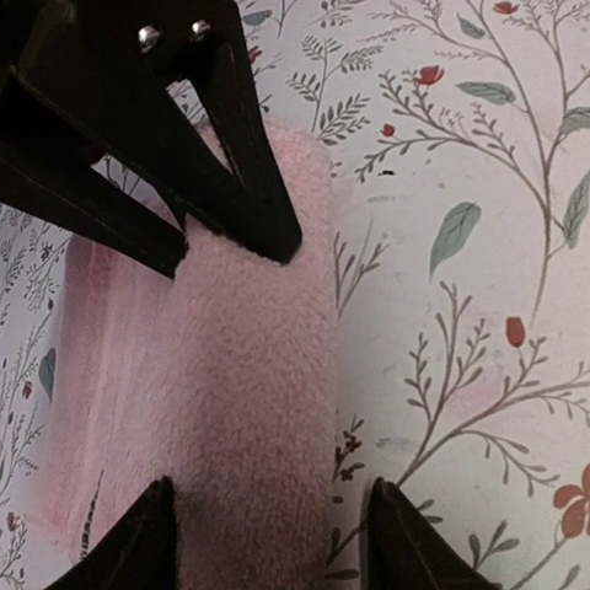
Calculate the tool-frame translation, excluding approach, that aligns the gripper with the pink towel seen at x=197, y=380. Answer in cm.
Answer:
Move 1.7 cm left and 2.9 cm up.
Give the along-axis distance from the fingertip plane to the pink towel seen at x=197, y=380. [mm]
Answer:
About 12 mm.
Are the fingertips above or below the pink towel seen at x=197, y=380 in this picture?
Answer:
In the picture, the fingertips are below the pink towel seen at x=197, y=380.
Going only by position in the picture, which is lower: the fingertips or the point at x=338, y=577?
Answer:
The point at x=338, y=577 is lower in the picture.
